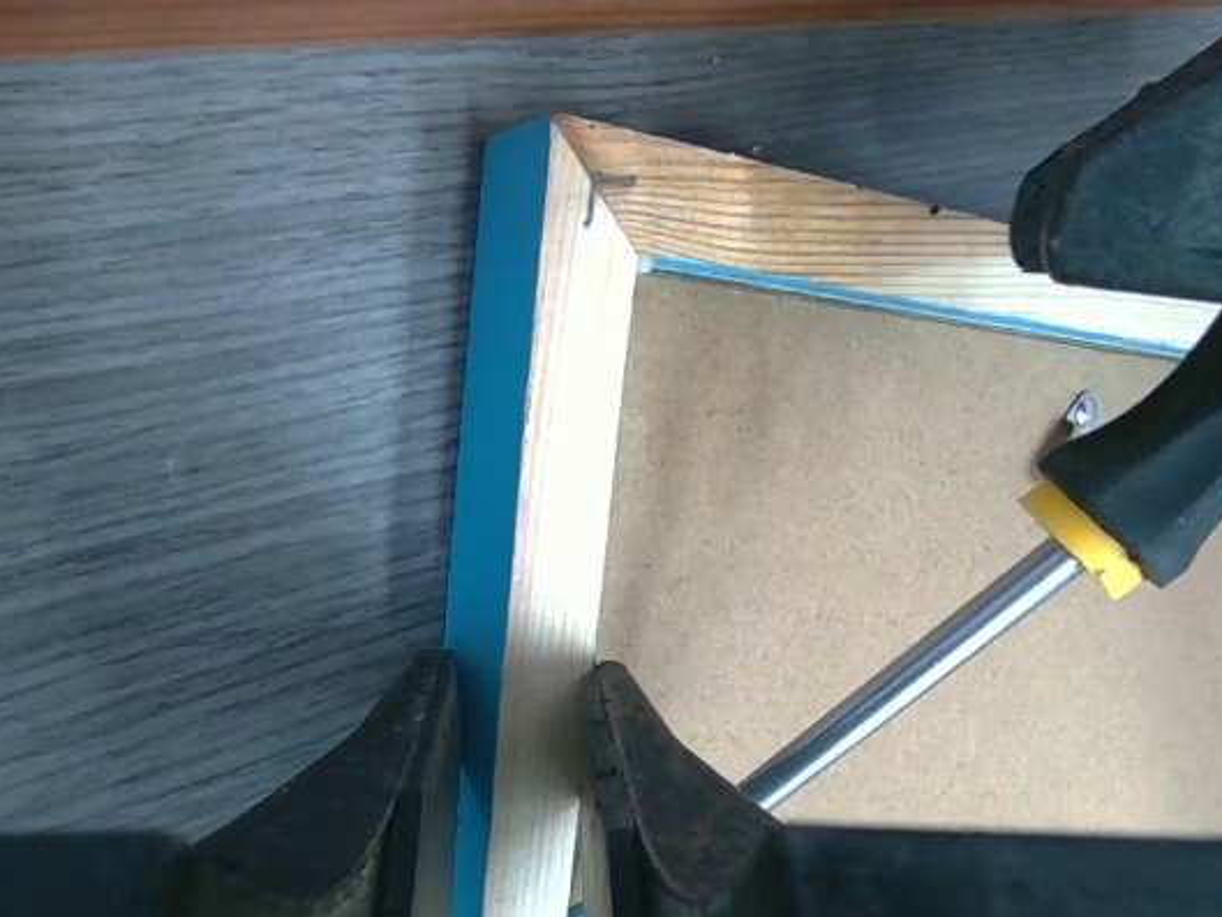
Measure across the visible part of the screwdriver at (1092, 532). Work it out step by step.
Physical span ≈ 1.9 cm
Edges: (1040, 461), (1133, 588)
Span in the image = √((1133 − 1040)² + (588 − 461)²) = 157 px
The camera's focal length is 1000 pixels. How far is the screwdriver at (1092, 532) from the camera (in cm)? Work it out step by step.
Depth = focal length × physical span ÷ span in the image = 1000 × 1.9 ÷ 157 = 12.1 cm
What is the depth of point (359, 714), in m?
0.15
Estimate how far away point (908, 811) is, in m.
0.20
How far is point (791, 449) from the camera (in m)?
0.17
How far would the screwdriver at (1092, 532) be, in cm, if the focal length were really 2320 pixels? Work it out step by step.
Depth = focal length × physical span ÷ span in the image = 2320 × 1.9 ÷ 157 = 28.1 cm
